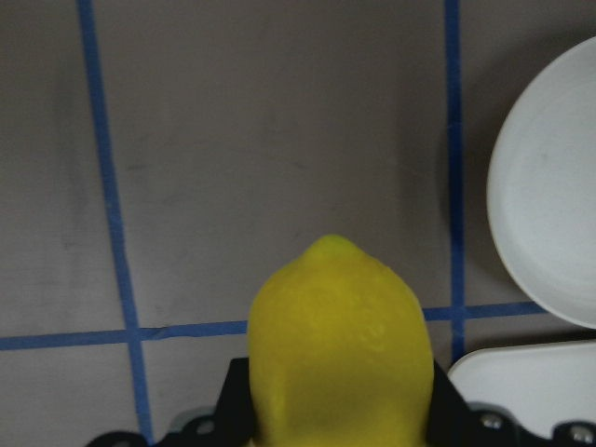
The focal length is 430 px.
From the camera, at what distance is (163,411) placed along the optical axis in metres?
0.33

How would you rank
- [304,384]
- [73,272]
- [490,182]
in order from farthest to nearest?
[73,272], [490,182], [304,384]

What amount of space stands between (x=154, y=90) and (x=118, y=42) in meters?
0.04

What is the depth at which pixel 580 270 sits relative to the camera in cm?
31.0

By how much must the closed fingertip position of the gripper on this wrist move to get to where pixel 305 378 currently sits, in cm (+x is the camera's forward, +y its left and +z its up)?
(-3.4, 1.0, 1.2)

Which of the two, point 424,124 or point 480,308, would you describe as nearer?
point 424,124

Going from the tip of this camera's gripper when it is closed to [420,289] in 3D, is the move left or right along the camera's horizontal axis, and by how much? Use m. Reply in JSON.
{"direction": "right", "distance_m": 0.076}

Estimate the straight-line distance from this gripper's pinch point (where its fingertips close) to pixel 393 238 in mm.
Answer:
164

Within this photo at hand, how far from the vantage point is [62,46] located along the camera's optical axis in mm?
278

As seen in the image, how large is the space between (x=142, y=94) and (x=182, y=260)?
0.376ft

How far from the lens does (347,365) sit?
12.6 cm

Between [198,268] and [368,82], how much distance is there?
0.567 feet

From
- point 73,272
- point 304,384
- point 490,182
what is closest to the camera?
point 304,384

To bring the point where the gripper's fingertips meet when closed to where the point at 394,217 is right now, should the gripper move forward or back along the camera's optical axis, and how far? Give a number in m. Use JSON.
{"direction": "forward", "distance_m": 0.144}

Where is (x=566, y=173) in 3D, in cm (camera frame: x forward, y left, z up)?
(30.0, -18.5, 3.5)

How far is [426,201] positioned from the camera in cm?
30.3

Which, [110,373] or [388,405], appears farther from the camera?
[110,373]

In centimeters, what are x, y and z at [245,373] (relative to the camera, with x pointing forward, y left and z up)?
(14.2, 1.8, -4.9)

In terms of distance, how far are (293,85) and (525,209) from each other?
182 millimetres

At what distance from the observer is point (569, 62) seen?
0.27 metres

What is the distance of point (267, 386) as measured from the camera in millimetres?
130

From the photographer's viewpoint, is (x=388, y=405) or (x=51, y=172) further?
(x=51, y=172)

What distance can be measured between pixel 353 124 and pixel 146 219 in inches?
6.14

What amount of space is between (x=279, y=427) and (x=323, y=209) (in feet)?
0.62

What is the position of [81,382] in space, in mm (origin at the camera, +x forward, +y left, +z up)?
(319, 161, -117)

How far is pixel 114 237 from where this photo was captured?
0.987ft

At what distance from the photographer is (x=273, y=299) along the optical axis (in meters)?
0.14
